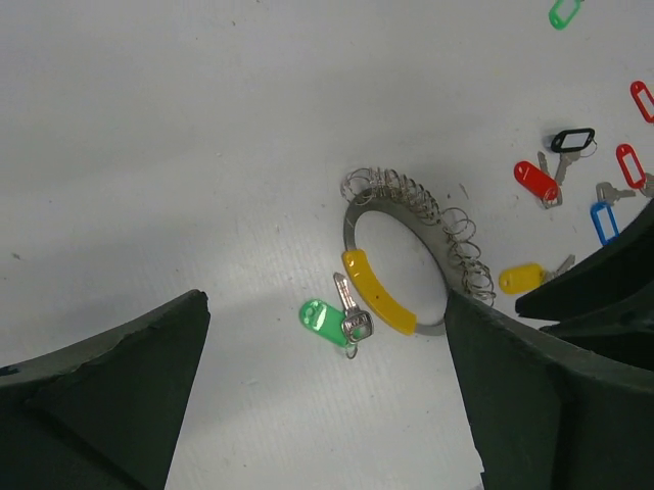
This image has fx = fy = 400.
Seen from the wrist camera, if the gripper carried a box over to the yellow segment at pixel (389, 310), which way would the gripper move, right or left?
right
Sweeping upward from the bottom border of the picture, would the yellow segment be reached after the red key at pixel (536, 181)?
no
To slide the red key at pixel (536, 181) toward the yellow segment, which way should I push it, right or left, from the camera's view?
left
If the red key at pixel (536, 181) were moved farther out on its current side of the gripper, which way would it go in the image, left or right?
right
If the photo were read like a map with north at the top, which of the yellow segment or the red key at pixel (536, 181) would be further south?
the yellow segment
